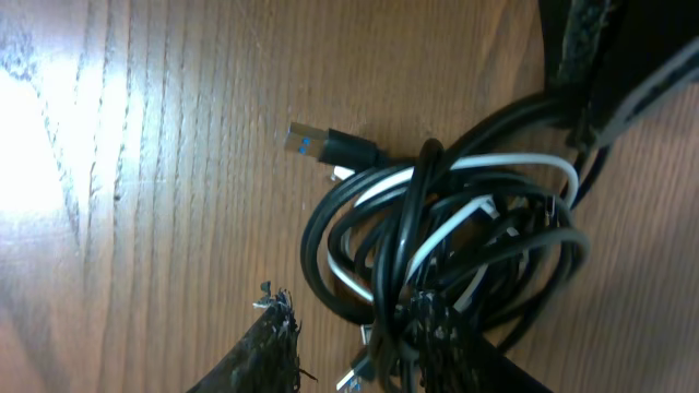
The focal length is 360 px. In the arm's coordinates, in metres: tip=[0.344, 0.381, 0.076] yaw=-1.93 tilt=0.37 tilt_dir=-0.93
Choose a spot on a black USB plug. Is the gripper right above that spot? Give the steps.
Black USB plug: at (341, 149)
Where the gripper would land: (315, 252)
Gap right in the image ~ 0.010 m
Gap up in the image ~ 0.047 m
Image right, in the arm's axes = (cos(yaw), sin(yaw)) = (cos(-1.93), sin(-1.93)) = (-0.352, -0.936)
Image up, in the arm's axes = (-sin(yaw), cos(yaw)) = (0.936, -0.352)
Move = gap right * image right + gap up * image up = 0.010 * (-0.352, -0.936) + 0.047 * (0.936, -0.352) = (0.040, -0.026) m
Target = tip + move = (0.344, 0.381) + (0.040, -0.026) = (0.384, 0.355) m
Distance to move = sqrt(0.040**2 + (-0.026)**2) = 0.048 m
Lined up (within 0.02 m)? 0.048 >= 0.02, so no
